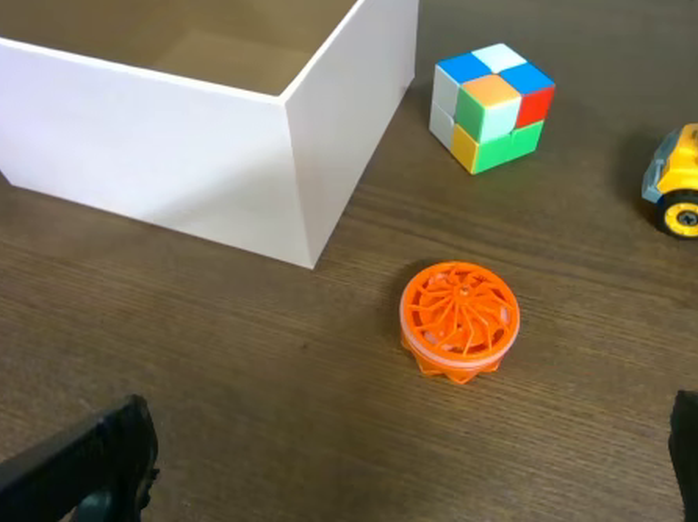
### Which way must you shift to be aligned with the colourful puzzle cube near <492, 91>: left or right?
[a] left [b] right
b

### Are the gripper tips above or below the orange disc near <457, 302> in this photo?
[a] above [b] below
b

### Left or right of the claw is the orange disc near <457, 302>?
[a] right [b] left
a

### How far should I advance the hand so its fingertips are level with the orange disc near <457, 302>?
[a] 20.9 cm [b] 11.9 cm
b

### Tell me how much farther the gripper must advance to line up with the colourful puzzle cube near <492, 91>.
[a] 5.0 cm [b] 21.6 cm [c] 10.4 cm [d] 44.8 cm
b

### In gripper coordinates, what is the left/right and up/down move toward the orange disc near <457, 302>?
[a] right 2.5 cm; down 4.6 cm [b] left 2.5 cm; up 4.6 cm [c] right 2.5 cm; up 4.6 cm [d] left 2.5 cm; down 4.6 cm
a

